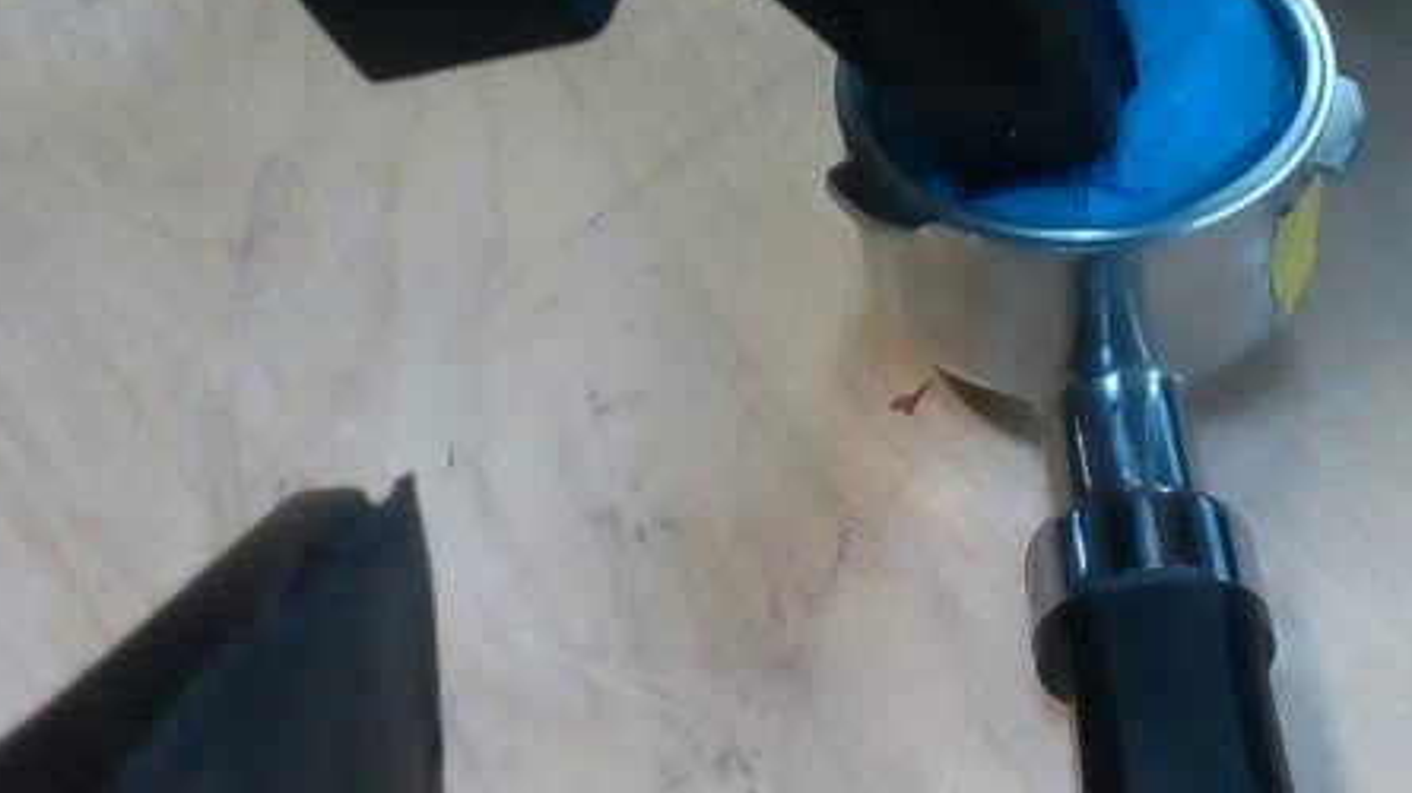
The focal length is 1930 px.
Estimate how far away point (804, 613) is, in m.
0.233
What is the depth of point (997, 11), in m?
0.191
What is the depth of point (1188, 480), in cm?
21.8
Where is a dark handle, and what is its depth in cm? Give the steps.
Location: (1162, 658)
Endpoints: (1080, 748), (1274, 715)
Apparent span = √((1274 - 1080)² + (748 - 715)²) = 197 px
Physical span ≈ 2.0 cm
Distance from the camera = focal length × physical span / apparent span = 1930 × 2.0 / 197 = 19.6 cm
